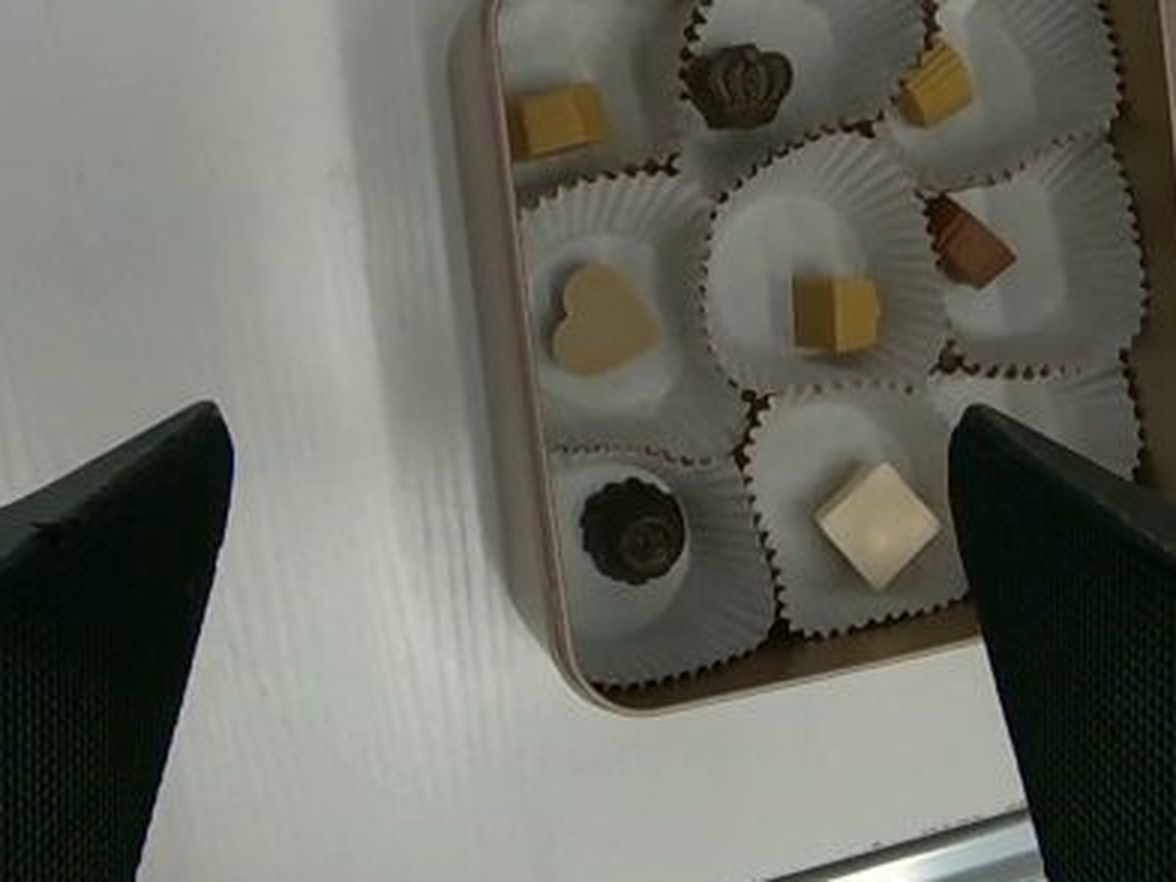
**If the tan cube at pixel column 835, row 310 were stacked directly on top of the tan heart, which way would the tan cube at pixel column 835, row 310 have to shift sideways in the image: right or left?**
left

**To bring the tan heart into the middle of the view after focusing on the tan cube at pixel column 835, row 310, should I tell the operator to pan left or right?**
left

